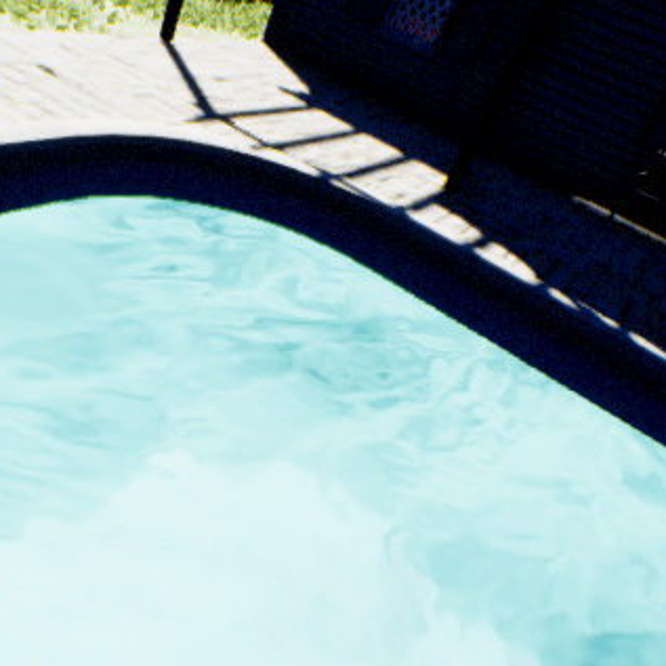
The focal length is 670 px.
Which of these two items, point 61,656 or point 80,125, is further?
point 80,125

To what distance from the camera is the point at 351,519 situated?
276 inches

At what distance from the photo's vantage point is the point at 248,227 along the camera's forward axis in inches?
297

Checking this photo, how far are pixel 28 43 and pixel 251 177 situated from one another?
3120 mm

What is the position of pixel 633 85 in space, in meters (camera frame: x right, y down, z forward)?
(4.10, -3.49, 10.61)

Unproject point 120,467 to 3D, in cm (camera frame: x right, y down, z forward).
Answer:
(-205, 130, 617)

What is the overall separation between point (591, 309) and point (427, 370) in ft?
5.51

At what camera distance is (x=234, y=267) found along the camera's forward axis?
781 cm

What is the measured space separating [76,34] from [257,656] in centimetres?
768

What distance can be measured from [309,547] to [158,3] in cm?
974

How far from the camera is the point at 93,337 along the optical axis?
757 cm

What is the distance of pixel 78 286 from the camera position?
273 inches

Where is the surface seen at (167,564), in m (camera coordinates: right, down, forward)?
(-1.44, 1.99, 5.55)

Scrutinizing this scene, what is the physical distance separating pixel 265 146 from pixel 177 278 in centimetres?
179

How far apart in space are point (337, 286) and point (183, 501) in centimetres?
302

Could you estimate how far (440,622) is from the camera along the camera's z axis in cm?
641

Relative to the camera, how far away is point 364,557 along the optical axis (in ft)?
21.8

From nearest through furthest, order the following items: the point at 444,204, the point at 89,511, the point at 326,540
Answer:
the point at 89,511 → the point at 326,540 → the point at 444,204

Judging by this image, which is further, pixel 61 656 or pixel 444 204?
pixel 444 204

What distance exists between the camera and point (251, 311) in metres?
8.13

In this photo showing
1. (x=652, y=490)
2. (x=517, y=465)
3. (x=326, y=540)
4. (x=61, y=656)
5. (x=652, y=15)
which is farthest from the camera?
(x=652, y=15)

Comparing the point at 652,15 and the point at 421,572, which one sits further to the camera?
the point at 652,15

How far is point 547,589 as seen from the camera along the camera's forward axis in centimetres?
745
